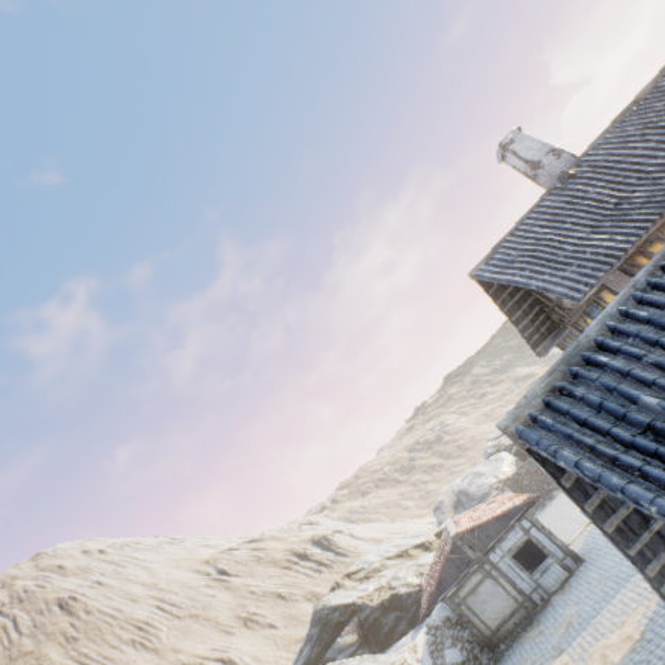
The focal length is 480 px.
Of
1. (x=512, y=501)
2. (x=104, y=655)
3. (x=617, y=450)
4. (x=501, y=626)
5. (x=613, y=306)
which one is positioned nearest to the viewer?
(x=617, y=450)

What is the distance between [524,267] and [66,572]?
280 feet

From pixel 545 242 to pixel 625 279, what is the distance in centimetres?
243

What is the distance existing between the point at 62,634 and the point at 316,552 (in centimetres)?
3422

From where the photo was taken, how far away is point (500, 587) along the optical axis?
22983 mm

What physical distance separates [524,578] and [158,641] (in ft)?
160

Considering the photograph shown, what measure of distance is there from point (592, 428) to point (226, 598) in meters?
67.6

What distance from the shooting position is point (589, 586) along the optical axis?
20.2 meters

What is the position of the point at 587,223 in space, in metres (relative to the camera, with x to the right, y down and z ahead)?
(6.91, -2.97, 14.26)

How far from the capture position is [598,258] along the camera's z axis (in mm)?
13001

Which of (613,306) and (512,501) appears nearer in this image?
(613,306)

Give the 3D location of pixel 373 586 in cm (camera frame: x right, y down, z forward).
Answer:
(279, 1863, 3532)

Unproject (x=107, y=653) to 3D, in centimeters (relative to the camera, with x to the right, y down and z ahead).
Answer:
(-2611, 3714, 5205)

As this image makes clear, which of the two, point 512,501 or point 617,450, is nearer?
point 617,450

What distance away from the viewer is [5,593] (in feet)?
230

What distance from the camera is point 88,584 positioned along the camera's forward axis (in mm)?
67520

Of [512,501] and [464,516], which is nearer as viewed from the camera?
[512,501]

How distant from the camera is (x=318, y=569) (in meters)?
61.4

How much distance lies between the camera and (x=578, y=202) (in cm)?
1506

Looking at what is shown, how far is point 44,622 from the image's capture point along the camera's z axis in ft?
198

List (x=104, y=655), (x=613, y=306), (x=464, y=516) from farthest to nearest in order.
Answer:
(x=104, y=655) > (x=464, y=516) > (x=613, y=306)

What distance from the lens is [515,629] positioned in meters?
22.2

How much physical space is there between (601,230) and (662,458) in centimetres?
1141
